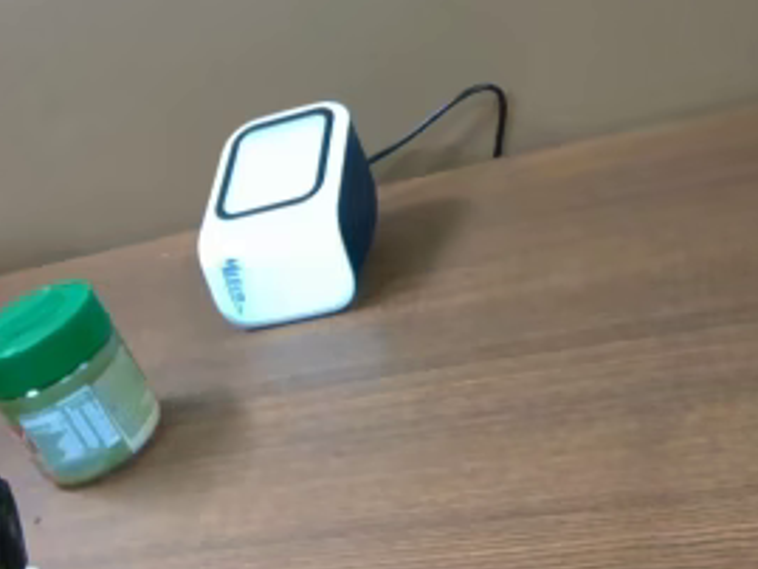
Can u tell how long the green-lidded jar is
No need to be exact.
10cm
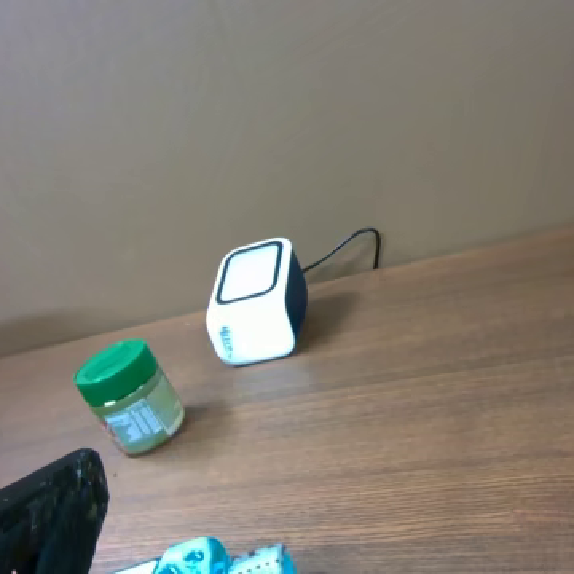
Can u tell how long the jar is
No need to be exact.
10cm
